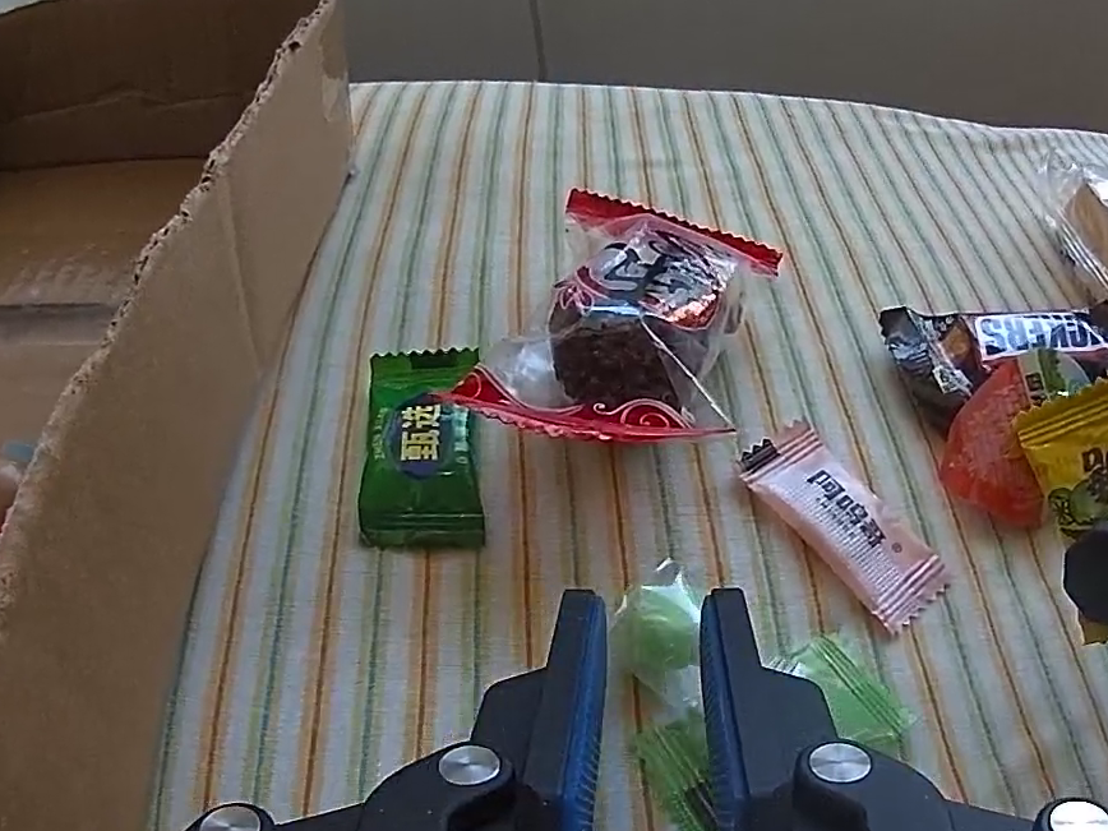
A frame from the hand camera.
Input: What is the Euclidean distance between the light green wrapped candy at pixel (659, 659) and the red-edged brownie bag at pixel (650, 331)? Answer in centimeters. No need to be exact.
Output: About 6 cm.
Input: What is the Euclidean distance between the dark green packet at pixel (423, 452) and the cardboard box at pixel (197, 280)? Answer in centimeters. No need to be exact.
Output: About 6 cm.
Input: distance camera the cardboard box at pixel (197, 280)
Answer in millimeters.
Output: About 112 mm.
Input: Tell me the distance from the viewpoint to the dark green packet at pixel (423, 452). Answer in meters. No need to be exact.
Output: About 0.15 m.
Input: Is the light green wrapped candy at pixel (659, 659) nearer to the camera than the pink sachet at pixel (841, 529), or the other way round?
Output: The light green wrapped candy.
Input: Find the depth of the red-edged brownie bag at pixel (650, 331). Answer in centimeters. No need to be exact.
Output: About 14 cm.
